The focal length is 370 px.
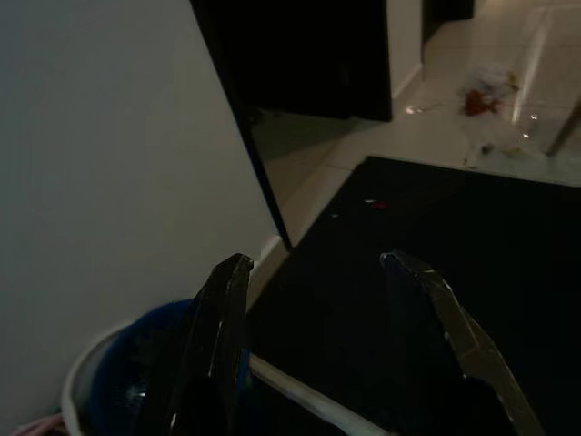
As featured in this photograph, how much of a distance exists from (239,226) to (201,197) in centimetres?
15.1

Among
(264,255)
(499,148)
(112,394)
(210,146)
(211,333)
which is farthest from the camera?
(499,148)

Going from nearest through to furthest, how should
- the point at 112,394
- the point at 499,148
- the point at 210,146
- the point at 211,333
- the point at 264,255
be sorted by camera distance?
the point at 211,333 < the point at 112,394 < the point at 210,146 < the point at 264,255 < the point at 499,148

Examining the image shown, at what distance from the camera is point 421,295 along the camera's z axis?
0.083 m

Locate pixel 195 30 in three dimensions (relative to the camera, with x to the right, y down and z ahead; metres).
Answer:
(-0.184, -0.362, 0.714)

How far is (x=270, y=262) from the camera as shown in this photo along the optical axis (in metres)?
1.069

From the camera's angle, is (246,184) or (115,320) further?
(246,184)

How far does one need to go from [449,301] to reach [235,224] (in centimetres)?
86.6

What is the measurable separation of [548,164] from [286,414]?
1.133m

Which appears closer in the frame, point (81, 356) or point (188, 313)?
point (188, 313)

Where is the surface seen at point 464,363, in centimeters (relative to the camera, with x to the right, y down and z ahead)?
(3.1, 2.6, 6.6)

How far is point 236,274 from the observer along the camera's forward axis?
0.096m

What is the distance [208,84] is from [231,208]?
0.290 meters

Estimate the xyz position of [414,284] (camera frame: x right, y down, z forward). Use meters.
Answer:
(0.029, 0.015, 0.086)

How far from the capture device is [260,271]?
104.0cm

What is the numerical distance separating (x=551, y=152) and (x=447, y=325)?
147.0cm

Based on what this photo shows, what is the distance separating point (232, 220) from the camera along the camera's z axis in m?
0.917

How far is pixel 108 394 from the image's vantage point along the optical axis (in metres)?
0.653

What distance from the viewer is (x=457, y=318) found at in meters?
0.074

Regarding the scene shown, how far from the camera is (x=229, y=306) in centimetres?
8.4

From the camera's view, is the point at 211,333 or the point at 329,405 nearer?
the point at 211,333

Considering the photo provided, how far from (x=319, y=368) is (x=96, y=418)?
47.6 cm

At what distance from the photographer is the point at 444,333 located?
0.072 meters
